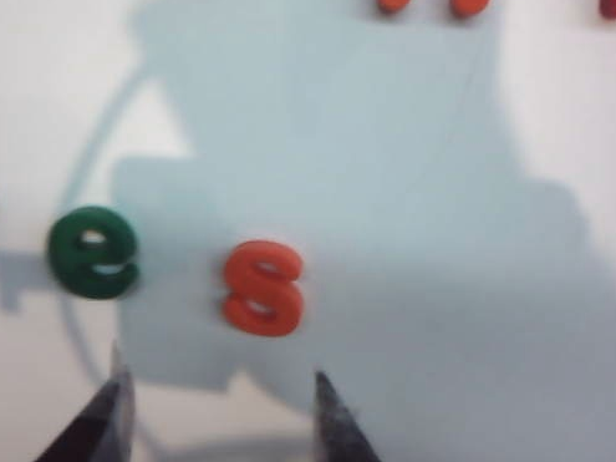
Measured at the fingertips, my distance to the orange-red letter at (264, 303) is 0.044 meters.
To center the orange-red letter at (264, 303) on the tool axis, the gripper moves 0.006 meters to the right and 0.021 meters down.
